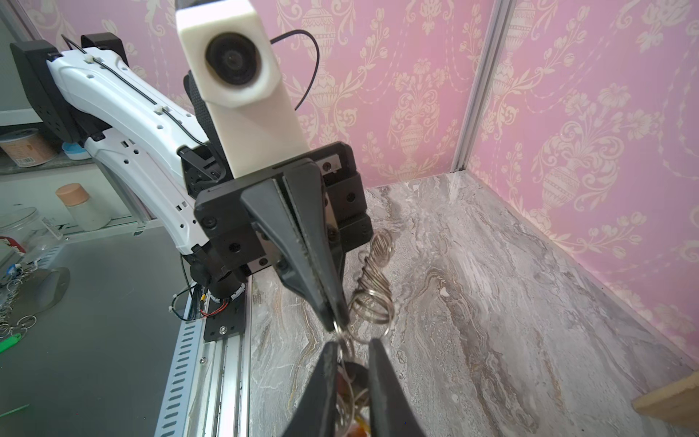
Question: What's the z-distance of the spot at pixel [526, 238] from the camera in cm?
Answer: 62.0 centimeters

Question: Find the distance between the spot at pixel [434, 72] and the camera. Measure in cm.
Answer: 70.1 centimeters

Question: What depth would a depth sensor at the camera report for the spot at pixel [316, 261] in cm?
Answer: 10.5 centimeters

